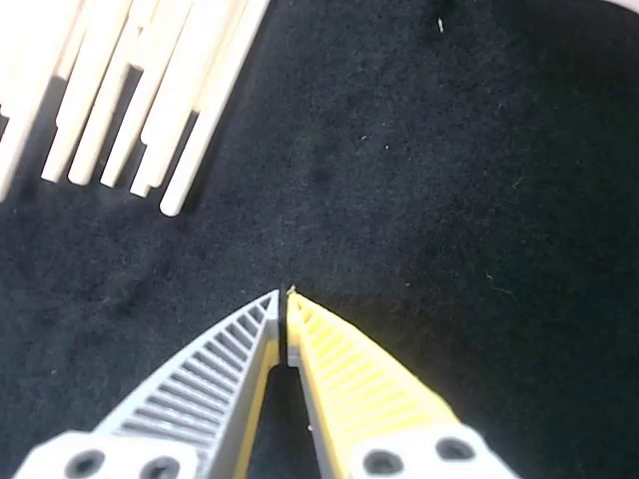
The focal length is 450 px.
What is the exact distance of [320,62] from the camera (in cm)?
15.2

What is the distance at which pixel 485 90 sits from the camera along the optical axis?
146 millimetres

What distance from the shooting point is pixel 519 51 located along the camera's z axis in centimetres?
14.6

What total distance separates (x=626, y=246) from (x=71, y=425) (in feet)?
0.623

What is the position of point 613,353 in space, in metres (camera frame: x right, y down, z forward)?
(0.094, 0.037, 0.140)

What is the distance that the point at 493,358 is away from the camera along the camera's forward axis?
141mm

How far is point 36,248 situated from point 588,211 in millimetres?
186

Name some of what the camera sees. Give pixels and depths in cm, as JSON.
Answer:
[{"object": "chopsticks", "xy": [151, 90], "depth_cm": 16.1}]

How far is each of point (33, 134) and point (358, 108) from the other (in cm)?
11.8

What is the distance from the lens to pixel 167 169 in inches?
6.39

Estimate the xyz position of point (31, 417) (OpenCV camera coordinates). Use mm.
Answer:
(-95, 63, 156)

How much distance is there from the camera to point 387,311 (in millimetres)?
146

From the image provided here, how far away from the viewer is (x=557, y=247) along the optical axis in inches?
5.56

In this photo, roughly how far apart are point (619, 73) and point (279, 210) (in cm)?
11.6

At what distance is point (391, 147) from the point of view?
14.9 cm
